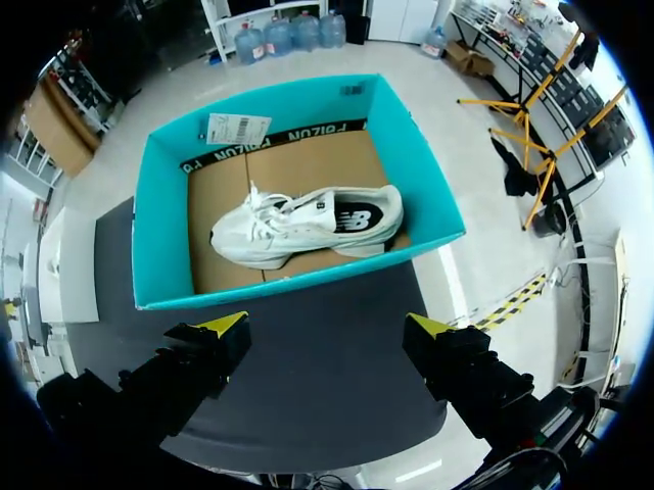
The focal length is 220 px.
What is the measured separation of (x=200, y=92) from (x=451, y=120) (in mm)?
2390

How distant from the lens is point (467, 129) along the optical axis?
4.548 ft

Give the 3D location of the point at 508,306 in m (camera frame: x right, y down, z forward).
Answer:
(1.235, 0.454, 1.054)

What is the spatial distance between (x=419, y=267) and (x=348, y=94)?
570 mm

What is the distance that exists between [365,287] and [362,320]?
5.4 cm

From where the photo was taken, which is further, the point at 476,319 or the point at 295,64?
the point at 295,64

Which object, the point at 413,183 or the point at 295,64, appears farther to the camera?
the point at 295,64

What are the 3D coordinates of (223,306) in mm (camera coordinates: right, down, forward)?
(-181, 113, 329)

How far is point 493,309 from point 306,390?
1.357 m

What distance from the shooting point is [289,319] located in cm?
32.9

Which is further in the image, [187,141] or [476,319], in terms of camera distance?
[476,319]

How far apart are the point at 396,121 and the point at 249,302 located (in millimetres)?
370

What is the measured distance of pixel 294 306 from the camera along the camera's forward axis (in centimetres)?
33.3

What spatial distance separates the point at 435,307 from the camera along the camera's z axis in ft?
2.134

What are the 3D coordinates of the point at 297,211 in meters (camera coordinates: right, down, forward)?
(-0.038, -0.036, 0.264)

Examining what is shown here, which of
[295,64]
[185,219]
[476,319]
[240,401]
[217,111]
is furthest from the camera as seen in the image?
[295,64]

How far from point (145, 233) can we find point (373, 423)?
48.6cm

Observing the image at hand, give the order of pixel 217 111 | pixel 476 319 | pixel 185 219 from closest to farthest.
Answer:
1. pixel 217 111
2. pixel 185 219
3. pixel 476 319

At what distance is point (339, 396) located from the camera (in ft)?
0.974

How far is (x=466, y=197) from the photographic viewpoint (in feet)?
4.051

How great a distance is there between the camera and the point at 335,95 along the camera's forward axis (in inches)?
11.89

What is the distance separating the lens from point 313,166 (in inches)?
15.28

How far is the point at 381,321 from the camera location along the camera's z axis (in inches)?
12.95
